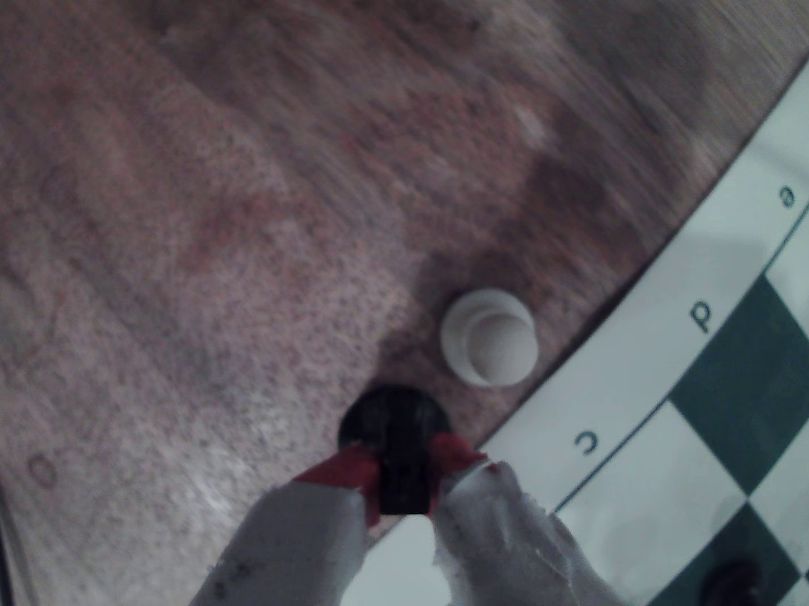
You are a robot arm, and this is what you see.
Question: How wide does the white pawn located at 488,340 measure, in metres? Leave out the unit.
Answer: 0.019

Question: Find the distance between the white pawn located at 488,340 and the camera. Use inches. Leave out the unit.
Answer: 5.0

